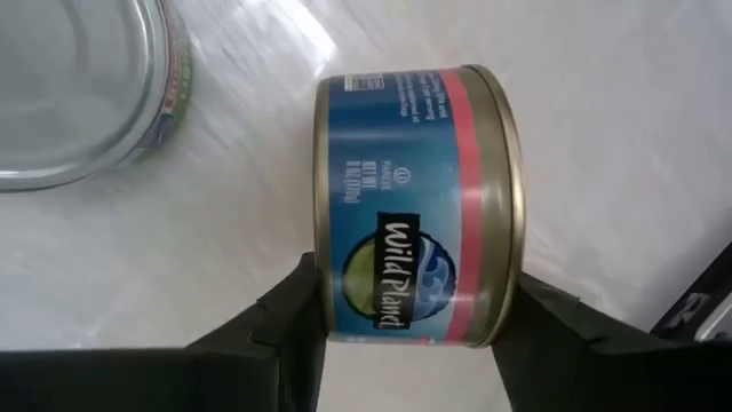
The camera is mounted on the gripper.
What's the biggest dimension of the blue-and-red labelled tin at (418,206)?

0.069 meters

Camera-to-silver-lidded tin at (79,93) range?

0.104 meters

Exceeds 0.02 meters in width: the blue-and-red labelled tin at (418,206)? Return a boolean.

True

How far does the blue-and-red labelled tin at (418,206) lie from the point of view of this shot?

0.079 meters

